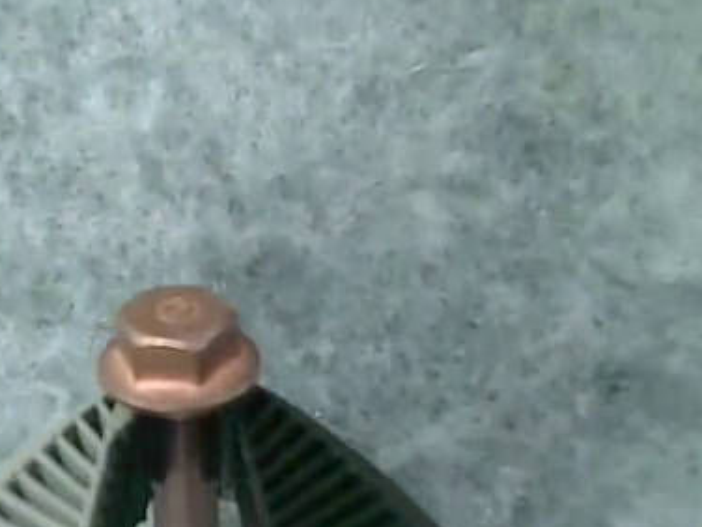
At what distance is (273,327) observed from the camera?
15.0 centimetres

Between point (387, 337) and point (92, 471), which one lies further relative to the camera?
point (387, 337)

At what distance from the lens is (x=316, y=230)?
6.04 inches

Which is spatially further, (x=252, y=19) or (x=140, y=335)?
(x=252, y=19)

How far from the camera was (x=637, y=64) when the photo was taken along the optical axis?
0.518ft

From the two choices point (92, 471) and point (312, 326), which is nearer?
point (92, 471)

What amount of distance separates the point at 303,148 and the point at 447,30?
0.107 feet

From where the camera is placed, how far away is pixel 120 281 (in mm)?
148

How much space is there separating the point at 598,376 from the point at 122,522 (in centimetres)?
9.2

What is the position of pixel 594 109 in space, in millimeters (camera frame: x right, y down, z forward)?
(43, -27, 157)

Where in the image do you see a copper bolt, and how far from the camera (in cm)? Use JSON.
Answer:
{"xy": [178, 352], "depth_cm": 11.0}

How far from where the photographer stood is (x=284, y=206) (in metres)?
0.15

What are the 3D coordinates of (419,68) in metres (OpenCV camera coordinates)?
(0.012, -0.035, 0.154)

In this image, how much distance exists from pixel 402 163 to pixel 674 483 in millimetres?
75

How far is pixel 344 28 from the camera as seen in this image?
153 millimetres

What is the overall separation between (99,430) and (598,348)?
0.296 feet

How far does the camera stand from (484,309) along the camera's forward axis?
155 mm

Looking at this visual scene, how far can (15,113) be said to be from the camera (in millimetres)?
150
